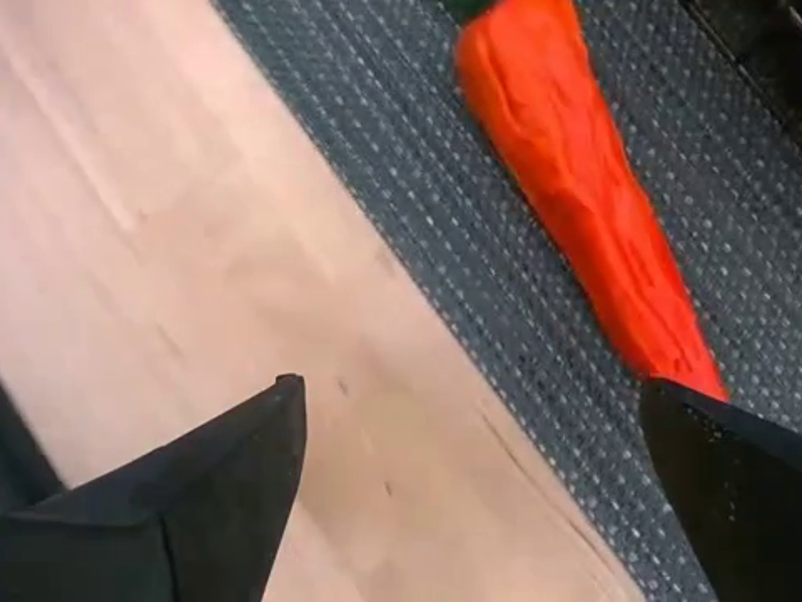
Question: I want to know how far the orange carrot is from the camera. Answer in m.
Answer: 0.154 metres

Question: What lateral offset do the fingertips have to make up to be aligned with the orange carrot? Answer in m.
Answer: 0.018 metres right

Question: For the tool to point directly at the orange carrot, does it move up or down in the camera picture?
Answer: up

